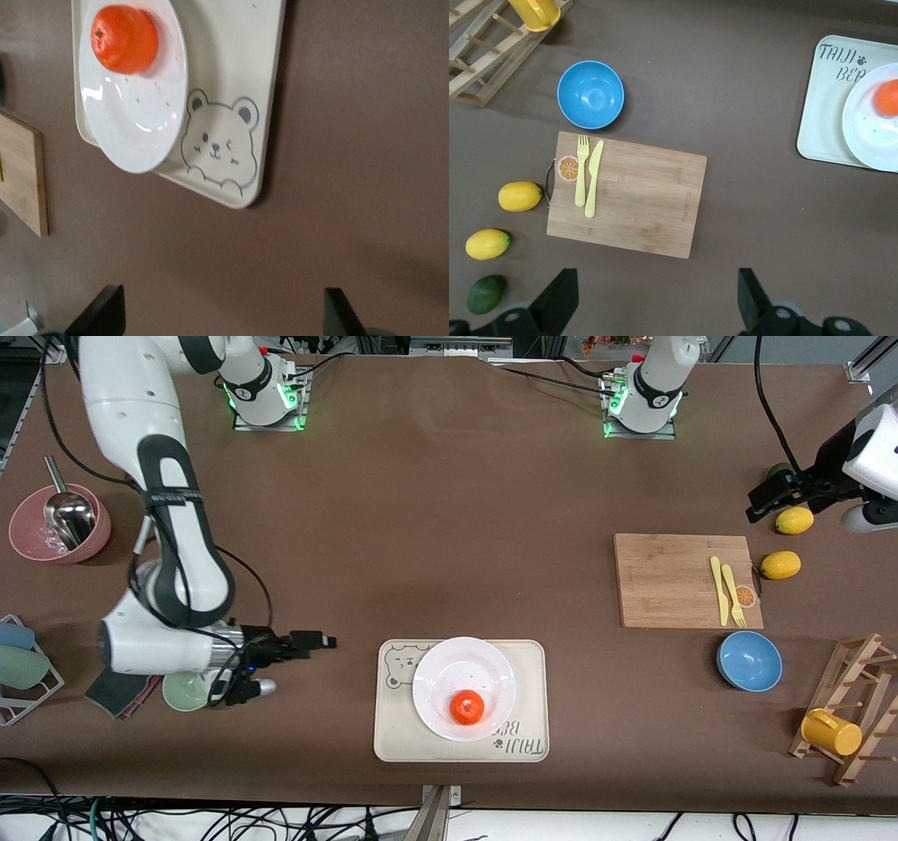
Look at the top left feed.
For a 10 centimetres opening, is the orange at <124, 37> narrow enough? yes
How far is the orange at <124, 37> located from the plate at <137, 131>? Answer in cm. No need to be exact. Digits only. 13
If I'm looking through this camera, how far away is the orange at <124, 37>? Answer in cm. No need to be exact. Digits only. 35
